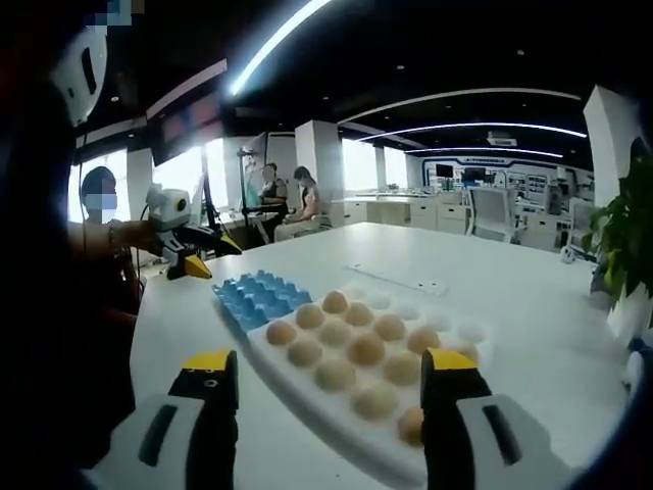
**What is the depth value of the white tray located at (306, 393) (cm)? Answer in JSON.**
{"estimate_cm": 18.1}

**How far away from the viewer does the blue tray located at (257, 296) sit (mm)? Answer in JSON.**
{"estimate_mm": 387}

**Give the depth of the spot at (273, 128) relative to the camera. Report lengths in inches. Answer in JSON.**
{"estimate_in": 178.0}

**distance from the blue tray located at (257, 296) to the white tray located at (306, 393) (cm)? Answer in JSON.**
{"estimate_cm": 24.2}

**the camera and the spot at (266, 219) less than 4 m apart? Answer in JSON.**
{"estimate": true}

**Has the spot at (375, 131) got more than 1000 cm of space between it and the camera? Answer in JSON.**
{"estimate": false}

